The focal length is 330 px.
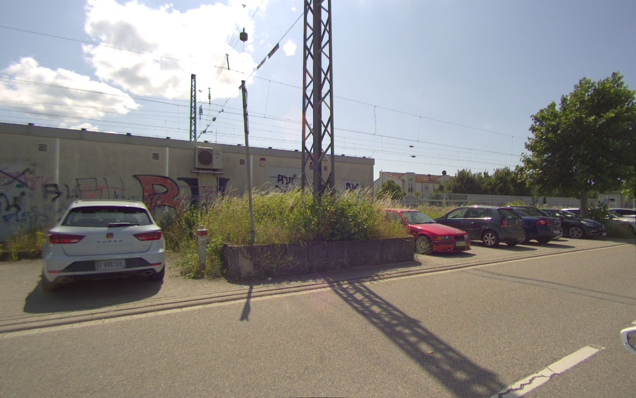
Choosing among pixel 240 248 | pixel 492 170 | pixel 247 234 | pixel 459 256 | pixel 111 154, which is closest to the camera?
pixel 240 248

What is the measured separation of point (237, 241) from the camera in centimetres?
651

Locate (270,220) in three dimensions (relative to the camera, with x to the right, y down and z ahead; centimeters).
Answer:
(-119, 44, 781)

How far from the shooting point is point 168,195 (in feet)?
37.5

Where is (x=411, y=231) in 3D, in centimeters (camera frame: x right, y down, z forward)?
(288, 91, 1027)

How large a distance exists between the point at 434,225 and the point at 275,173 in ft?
21.5

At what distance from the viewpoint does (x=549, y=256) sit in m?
9.68

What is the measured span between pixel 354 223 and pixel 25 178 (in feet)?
32.0

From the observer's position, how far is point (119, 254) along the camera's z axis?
4.94 m

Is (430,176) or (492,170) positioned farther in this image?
(430,176)

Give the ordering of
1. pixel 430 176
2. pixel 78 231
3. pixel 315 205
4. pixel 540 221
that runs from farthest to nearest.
1. pixel 430 176
2. pixel 540 221
3. pixel 315 205
4. pixel 78 231

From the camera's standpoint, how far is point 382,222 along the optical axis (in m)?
8.37

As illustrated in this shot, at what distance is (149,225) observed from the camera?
537 centimetres

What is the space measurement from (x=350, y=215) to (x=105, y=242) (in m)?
4.68

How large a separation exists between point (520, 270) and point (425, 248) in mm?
2697

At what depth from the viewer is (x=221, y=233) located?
7247 millimetres

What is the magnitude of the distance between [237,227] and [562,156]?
64.2ft

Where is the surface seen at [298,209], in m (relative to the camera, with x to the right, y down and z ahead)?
(-0.49, 0.18, 7.35)

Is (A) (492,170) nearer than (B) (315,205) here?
No

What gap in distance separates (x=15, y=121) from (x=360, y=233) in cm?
1033

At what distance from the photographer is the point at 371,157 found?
15767 millimetres

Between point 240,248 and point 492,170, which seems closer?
point 240,248

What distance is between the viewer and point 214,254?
6.83 meters
